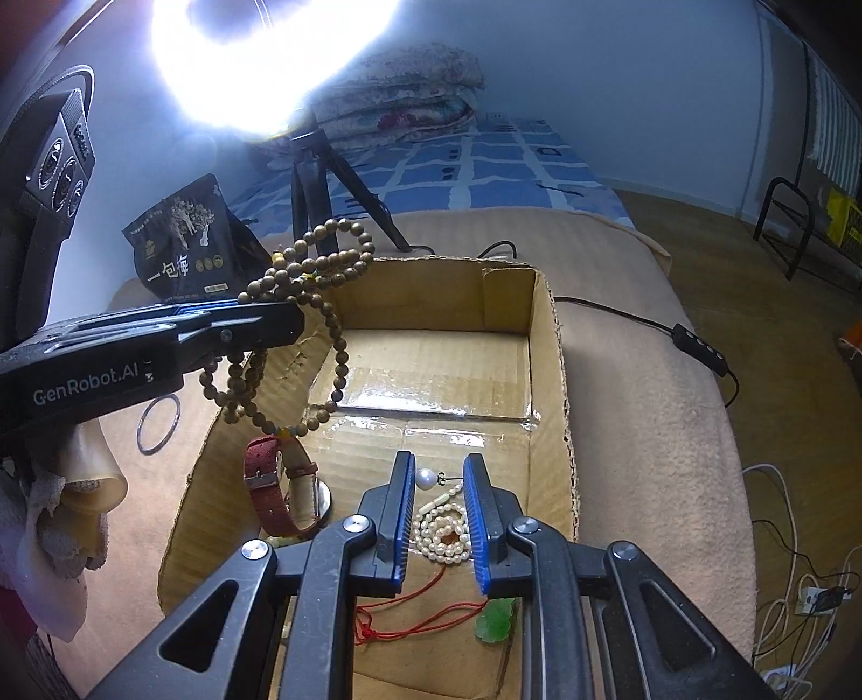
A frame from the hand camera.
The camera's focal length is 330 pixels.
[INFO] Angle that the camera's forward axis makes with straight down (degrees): 44
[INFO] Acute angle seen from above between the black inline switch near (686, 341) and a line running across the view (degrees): 29
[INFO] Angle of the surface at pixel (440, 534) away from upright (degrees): 83
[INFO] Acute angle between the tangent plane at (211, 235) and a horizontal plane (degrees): 73
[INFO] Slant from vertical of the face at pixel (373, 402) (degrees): 86
